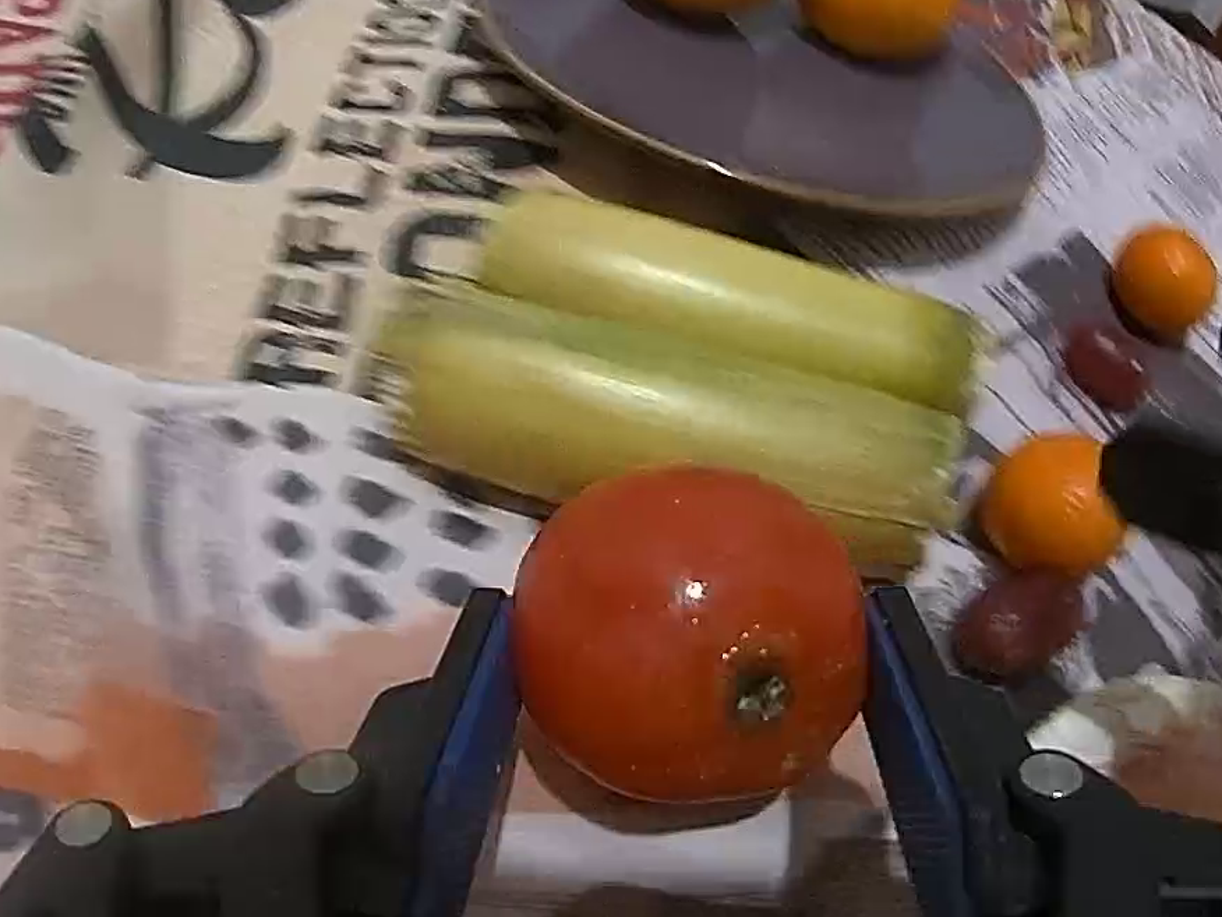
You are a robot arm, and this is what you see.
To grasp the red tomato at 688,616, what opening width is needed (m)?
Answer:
0.045 metres wide.
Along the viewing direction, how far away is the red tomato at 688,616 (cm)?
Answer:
That's 9.7 centimetres.
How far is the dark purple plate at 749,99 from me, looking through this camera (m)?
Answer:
Approximately 0.262 metres.
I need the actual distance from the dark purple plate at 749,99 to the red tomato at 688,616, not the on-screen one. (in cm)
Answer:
Best guess: 20.4 centimetres.
